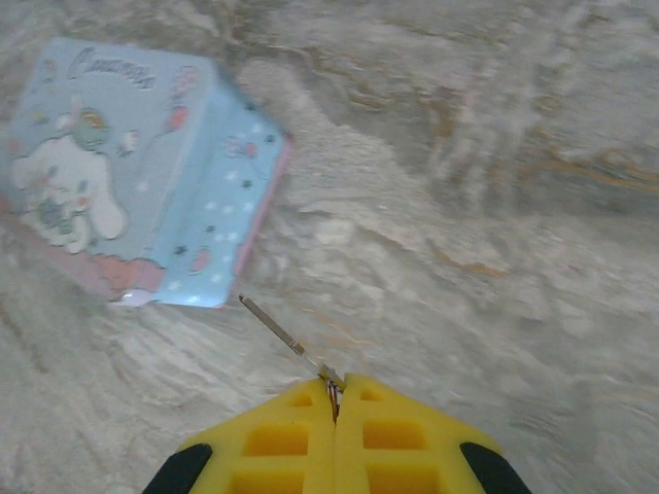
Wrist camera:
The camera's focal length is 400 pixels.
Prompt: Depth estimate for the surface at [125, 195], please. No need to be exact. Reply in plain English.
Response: I'd say 20 centimetres.

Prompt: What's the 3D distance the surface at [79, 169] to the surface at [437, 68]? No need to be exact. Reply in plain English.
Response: Estimated: 21 centimetres.

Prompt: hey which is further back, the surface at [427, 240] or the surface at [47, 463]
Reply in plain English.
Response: The surface at [47, 463] is further away.

